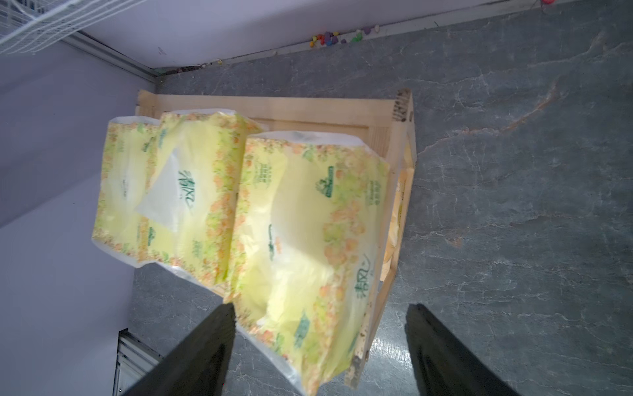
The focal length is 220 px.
distance, fingertips to the yellow-green tissue pack at pixel x=313, y=182:
6.4 cm
